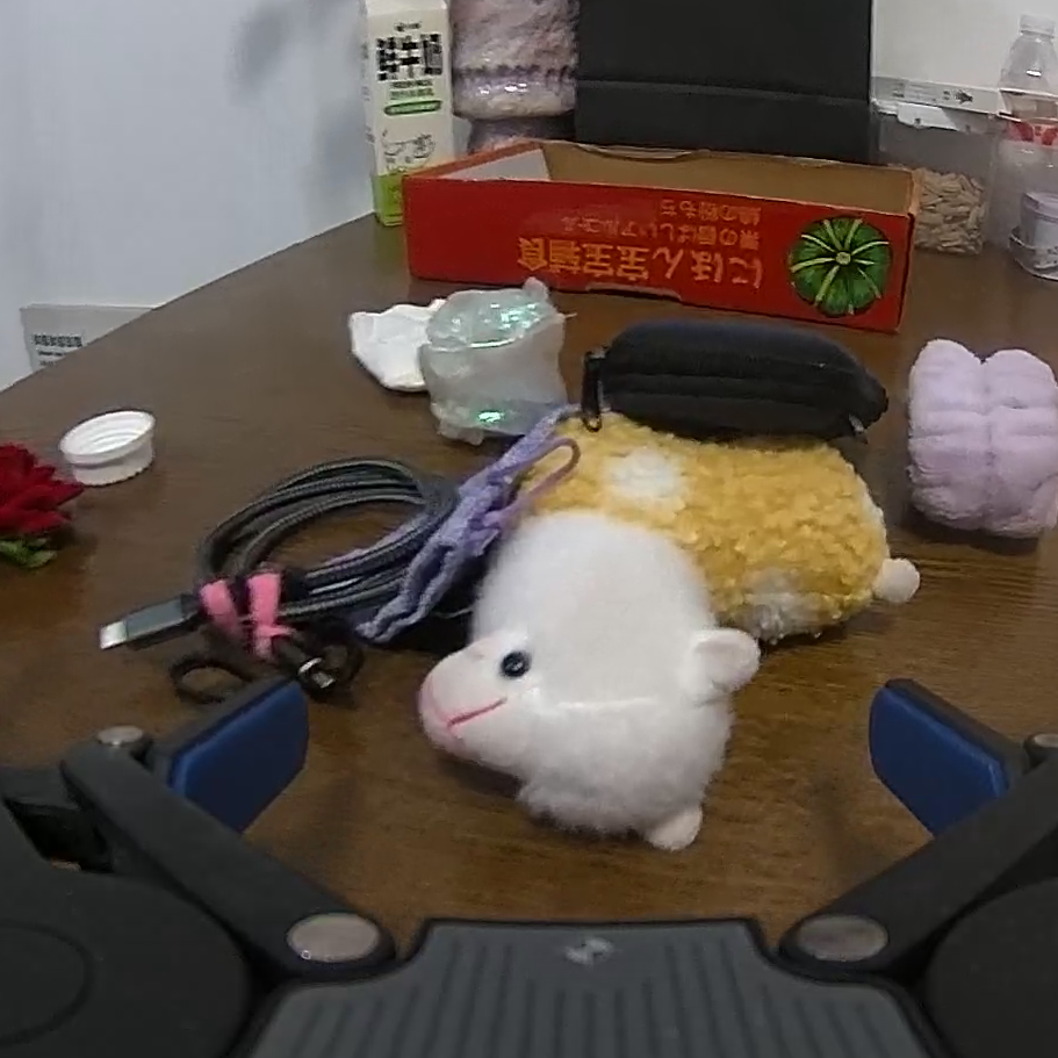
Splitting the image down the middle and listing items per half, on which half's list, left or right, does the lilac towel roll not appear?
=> left
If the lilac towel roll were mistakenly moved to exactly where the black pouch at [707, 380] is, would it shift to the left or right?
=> left
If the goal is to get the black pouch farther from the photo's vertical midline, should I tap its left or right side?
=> left
